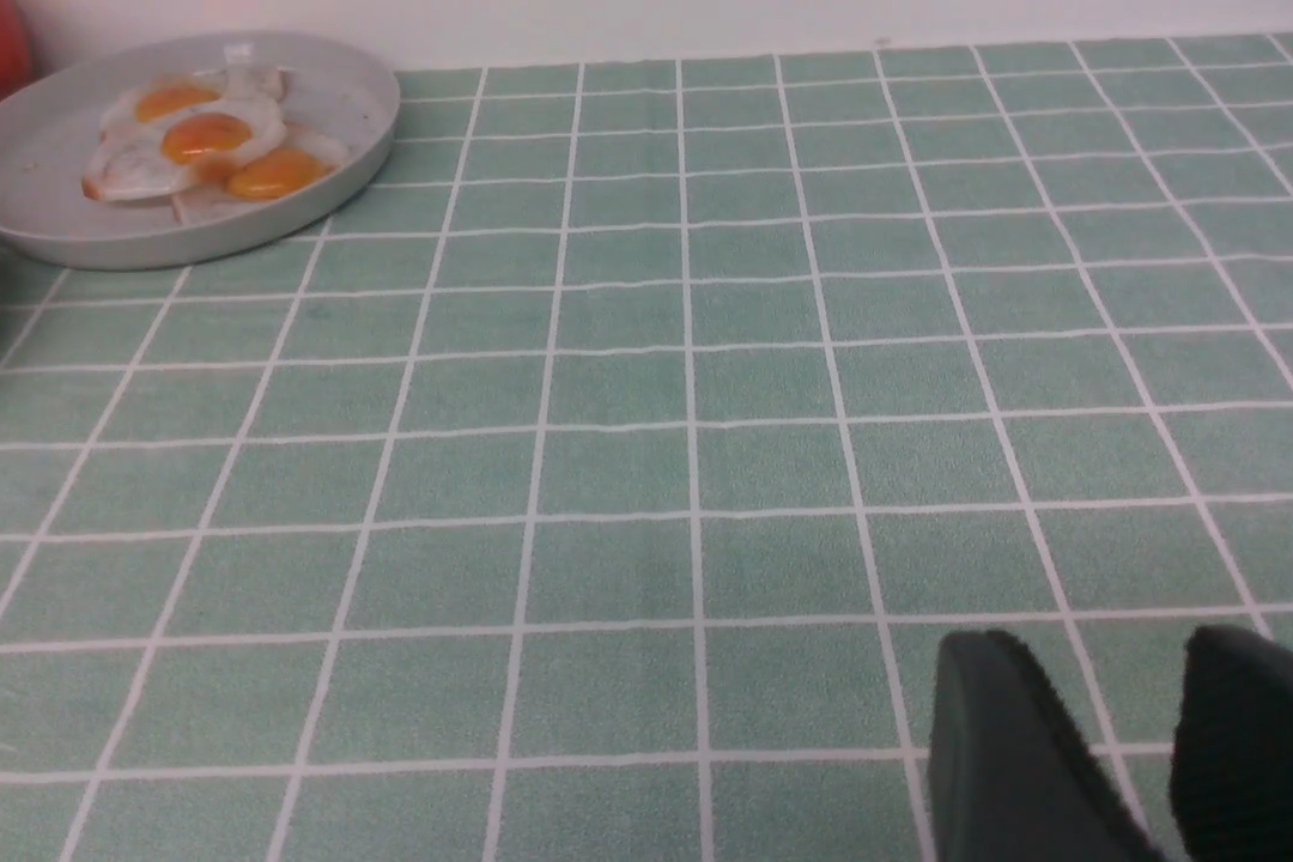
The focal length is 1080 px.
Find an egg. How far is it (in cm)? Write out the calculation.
Pixel: (201, 137)
Edges: (84, 175), (282, 123)
Apparent span = √((282 - 84)² + (175 - 123)²) = 205 px
True span ≈ 8.4 cm
Depth = focal length · true span / apparent span = 1080 · 8.4 / 205 = 44.3 cm
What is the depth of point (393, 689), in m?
0.280
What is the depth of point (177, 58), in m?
0.529
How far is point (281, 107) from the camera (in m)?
0.506
